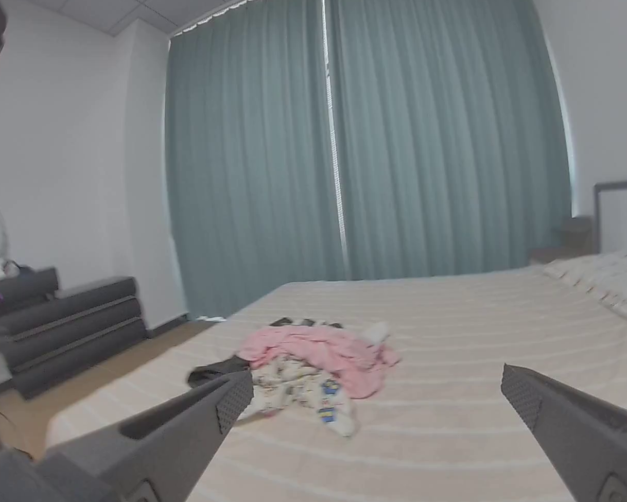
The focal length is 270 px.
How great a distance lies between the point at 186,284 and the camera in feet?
8.423

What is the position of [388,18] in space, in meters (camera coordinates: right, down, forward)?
(0.404, -1.481, 1.299)

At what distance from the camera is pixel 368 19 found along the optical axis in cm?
135.8

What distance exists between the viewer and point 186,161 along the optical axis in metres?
2.339

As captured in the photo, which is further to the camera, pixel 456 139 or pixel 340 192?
pixel 340 192

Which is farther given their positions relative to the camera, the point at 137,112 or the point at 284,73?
the point at 137,112

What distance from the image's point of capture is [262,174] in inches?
80.11

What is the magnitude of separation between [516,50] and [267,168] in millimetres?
1879

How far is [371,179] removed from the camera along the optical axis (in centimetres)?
172.5

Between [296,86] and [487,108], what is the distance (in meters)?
1.307

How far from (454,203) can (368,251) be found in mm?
655

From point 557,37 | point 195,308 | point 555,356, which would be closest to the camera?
point 555,356

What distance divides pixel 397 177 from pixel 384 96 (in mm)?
535

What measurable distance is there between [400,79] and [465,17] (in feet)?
1.911

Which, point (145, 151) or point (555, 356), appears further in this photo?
point (145, 151)

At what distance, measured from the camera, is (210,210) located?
230.6 cm

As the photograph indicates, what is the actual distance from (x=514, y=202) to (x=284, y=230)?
63.81 inches

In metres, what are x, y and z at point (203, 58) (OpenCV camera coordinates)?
(-1.078, -1.695, 2.055)

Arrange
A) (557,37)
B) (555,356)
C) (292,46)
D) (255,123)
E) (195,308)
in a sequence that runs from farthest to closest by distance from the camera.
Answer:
(195,308) → (255,123) → (292,46) → (557,37) → (555,356)

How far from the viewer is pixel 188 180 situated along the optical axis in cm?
236.9

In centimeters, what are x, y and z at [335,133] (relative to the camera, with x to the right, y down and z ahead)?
(13.0, -78.3, 169.1)

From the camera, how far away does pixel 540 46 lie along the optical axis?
932 mm

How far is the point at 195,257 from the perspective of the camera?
249.7cm
